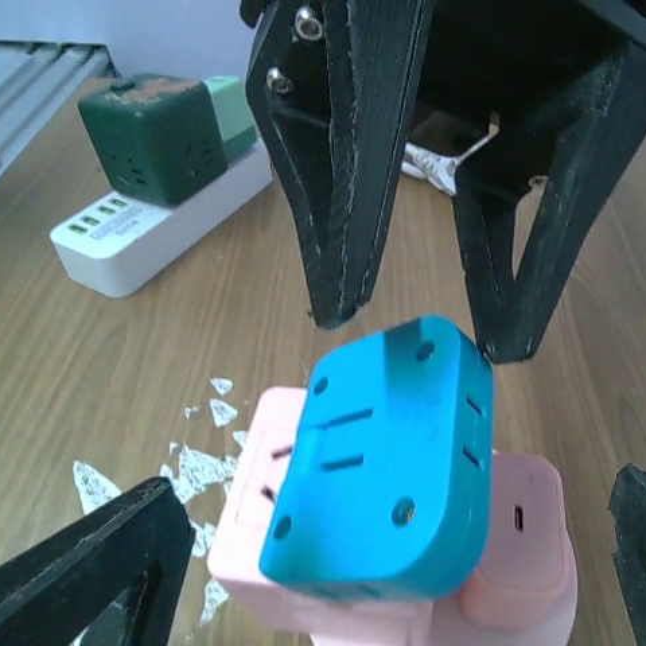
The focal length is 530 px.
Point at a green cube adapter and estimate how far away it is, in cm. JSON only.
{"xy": [167, 135], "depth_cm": 29.4}
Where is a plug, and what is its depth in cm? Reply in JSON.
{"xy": [382, 471], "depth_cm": 11.3}
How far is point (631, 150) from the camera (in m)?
0.123
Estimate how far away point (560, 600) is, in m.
0.182
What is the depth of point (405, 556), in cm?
9.7
